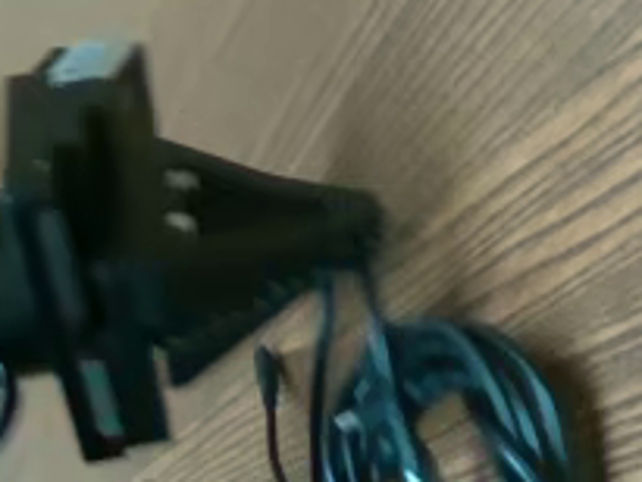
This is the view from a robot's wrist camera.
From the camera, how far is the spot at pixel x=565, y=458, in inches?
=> 9.9 inches
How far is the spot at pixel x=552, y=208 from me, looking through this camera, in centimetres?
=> 28.2 centimetres
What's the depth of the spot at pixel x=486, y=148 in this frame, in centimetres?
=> 31.8 centimetres
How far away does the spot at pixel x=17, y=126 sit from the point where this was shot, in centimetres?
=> 27.0 centimetres
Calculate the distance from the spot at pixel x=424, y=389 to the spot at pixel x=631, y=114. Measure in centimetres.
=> 10.3 centimetres
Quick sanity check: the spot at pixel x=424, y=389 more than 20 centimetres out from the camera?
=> yes
